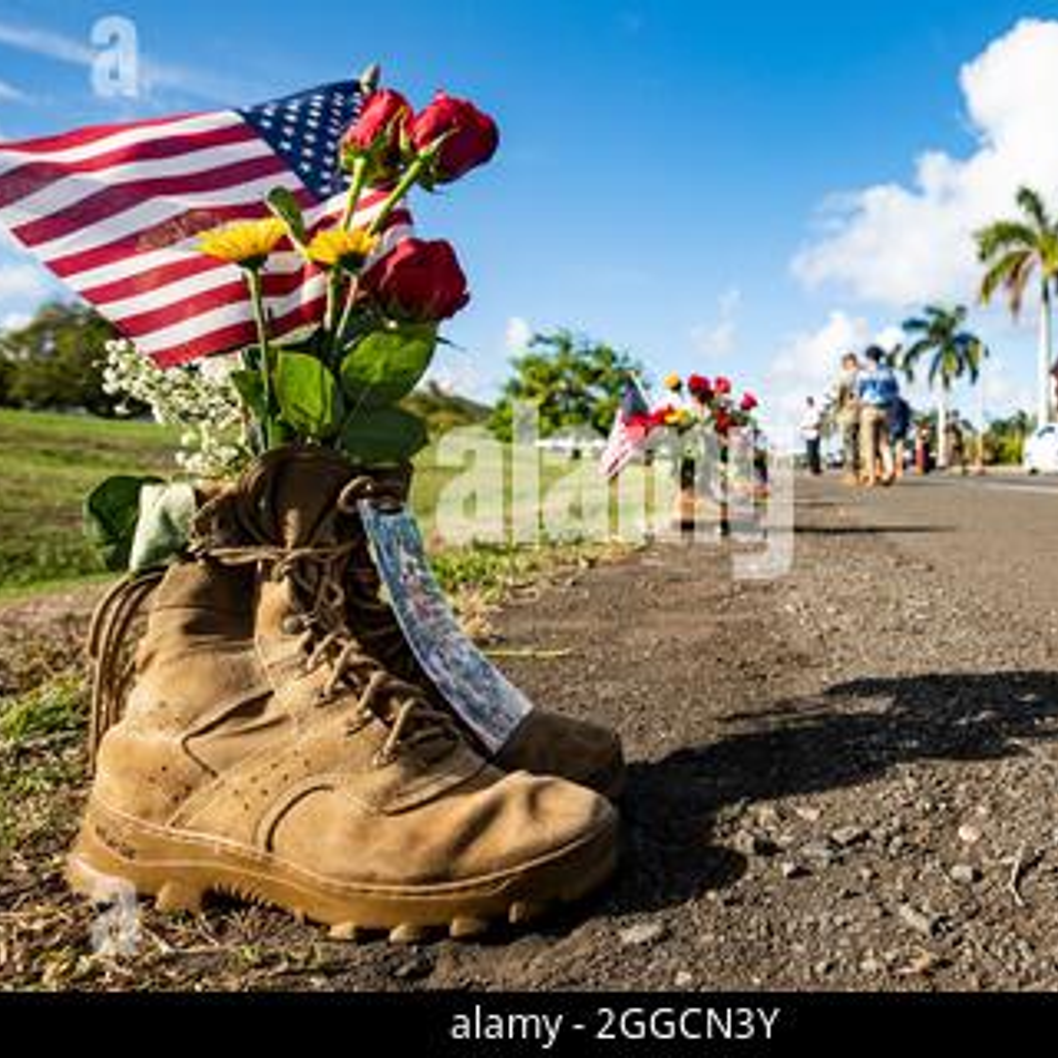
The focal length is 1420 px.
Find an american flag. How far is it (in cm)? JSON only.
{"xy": [166, 203], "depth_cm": 87.9}
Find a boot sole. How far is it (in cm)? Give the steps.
Pixel: (325, 897)
Opposite edges: (67, 864), (590, 891)
Apparent size = sqrt((590 - 67)^2 + (891 - 864)^2) = 524 px
Real size ≈ 27.8 cm
Distance from the camera = focal length * real size / apparent size = 1420 * 27.8 / 524 = 75.3 cm
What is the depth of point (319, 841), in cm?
74.9
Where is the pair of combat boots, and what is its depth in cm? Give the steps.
Pixel: (319, 738)
Opposite edges: (107, 600), (576, 897)
Apparent size = sqrt((576 - 107)^2 + (897 - 600)^2) = 555 px
Real size ≈ 30.7 cm
Distance from the camera = focal length * real size / apparent size = 1420 * 30.7 / 555 = 78.5 cm
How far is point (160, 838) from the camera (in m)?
0.78
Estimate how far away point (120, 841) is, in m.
0.79
